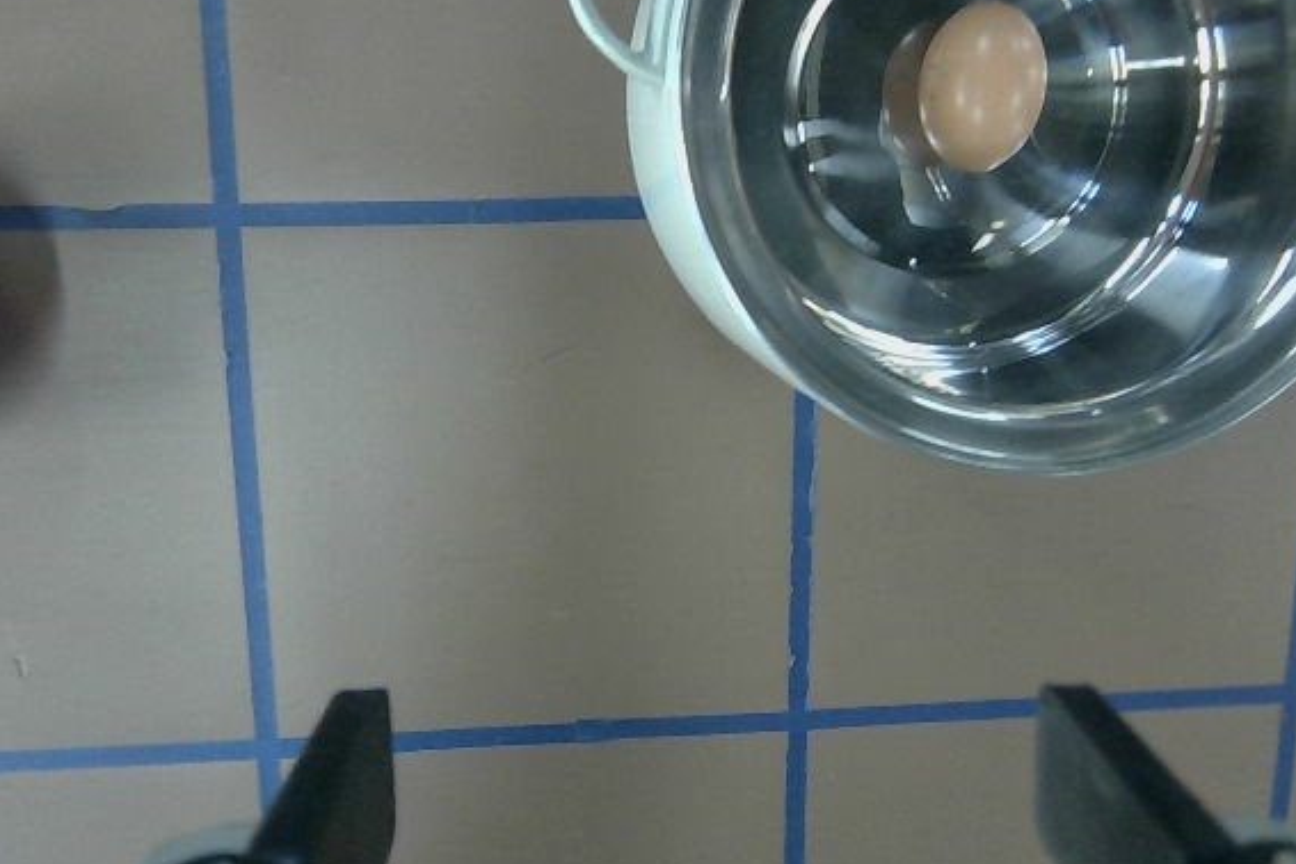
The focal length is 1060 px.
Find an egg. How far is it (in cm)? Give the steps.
Location: (981, 72)
Opposite edges: (981, 3), (981, 172)
Apparent size = 172 − 3 = 169 px
True size ≈ 5.9 cm
Distance = focal length × true size ÷ apparent size = 1060 × 5.9 ÷ 169 = 37.0 cm
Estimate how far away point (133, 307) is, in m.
0.432
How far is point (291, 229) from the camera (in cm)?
43.2
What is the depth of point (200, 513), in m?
0.450
